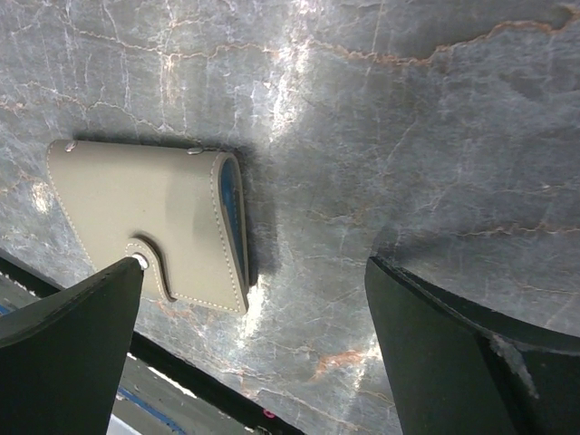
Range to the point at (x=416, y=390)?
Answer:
4.2 in.
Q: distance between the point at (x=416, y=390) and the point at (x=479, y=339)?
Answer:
1.5 in.
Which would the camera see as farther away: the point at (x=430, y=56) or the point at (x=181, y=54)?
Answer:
The point at (x=181, y=54).
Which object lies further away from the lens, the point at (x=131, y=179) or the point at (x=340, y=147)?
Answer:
The point at (x=131, y=179).
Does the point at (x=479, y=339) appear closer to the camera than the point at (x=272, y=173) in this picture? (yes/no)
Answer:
Yes.
